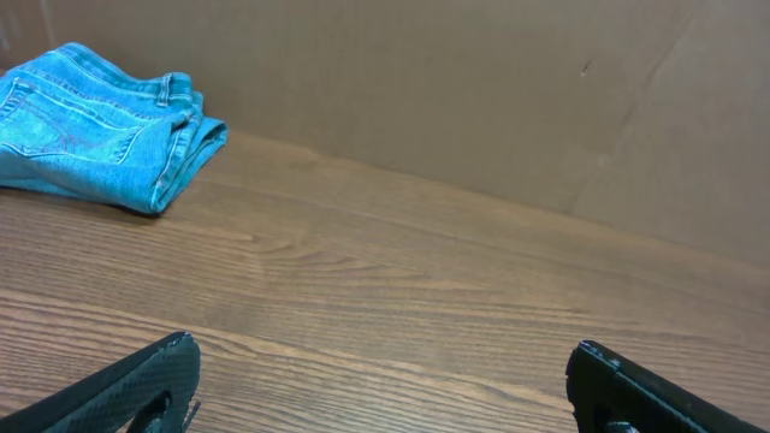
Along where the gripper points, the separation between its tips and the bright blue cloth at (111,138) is 31.1 cm.
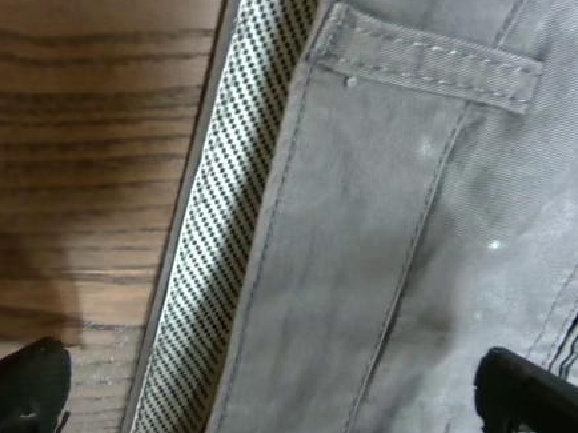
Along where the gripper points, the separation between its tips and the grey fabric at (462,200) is 1.8 cm.
